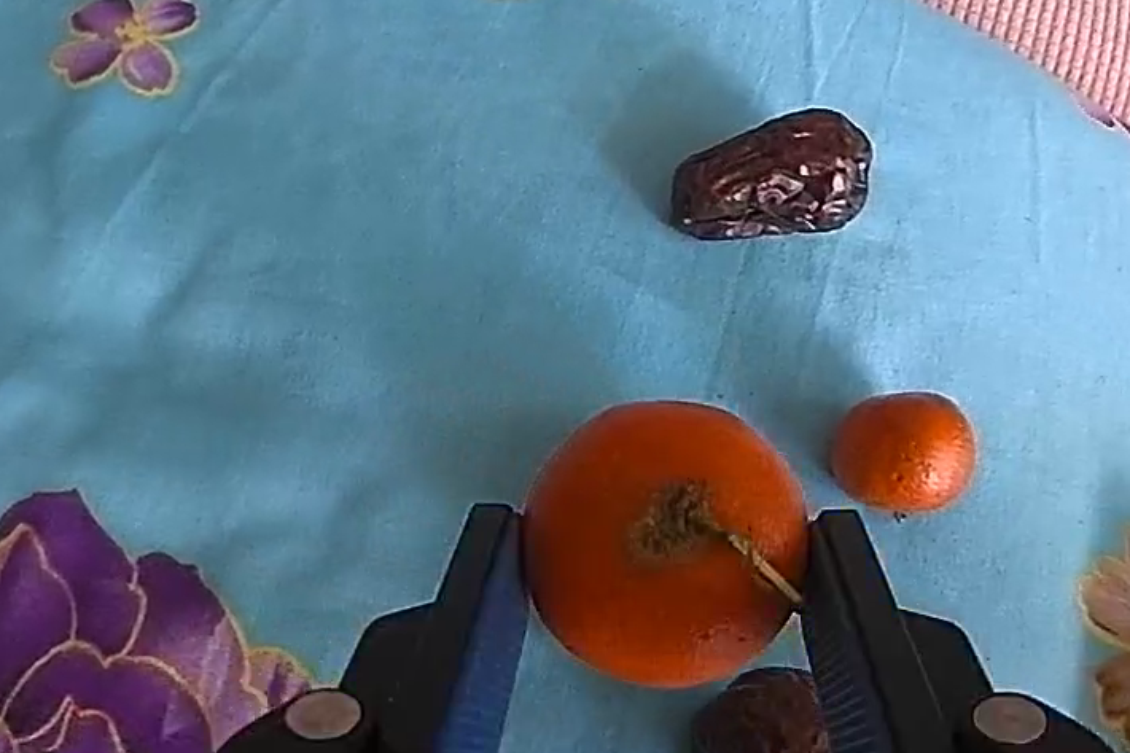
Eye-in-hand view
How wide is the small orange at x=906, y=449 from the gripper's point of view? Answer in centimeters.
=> approximately 3.5cm
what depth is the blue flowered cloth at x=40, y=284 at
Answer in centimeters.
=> approximately 19.9cm
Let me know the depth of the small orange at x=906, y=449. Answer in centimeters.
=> approximately 21.9cm
